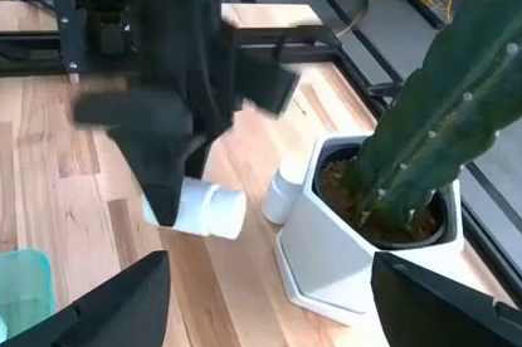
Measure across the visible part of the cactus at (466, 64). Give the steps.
Real size ≈ 6.8 cm
Endpoints: (437, 34), (517, 118)
Apparent size = √((517 - 437)² + (118 - 34)²) = 116 px
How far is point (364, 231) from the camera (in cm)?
31.8
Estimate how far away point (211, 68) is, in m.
0.270
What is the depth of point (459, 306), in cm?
7.3
